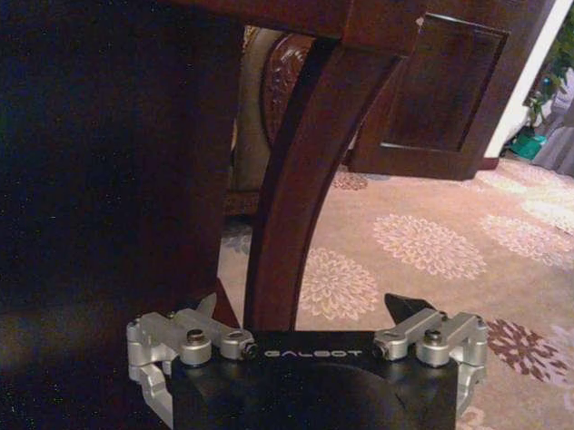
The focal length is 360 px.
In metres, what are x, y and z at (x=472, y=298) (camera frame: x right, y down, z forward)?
(0.586, 0.266, 1.117)

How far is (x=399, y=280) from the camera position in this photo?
111.8 cm

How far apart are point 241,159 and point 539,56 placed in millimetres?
2095

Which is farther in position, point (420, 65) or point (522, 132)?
point (522, 132)

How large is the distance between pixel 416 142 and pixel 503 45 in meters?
0.640

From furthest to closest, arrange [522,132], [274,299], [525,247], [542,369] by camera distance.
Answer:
[522,132] → [525,247] → [542,369] → [274,299]

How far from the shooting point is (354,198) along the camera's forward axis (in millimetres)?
1576

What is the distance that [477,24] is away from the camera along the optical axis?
1.685 m

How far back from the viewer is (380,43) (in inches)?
10.52

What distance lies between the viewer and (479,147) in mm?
2137

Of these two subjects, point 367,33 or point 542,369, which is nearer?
point 367,33

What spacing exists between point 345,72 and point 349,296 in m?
0.814

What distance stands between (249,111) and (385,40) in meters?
0.765

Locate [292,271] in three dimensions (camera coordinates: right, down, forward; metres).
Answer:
(0.007, 0.067, 0.421)

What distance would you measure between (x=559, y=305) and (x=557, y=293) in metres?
0.080

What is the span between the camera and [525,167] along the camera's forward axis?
8.873ft

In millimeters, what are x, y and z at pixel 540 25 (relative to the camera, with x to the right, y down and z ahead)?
(1303, -974, 1832)

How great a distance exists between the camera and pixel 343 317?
93.3 cm

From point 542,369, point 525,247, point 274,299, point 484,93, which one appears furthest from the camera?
point 484,93

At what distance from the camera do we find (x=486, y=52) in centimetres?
181.5

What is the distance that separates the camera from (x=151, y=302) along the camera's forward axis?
0.805m

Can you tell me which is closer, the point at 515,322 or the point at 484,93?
the point at 515,322

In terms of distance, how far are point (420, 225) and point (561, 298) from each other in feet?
1.754
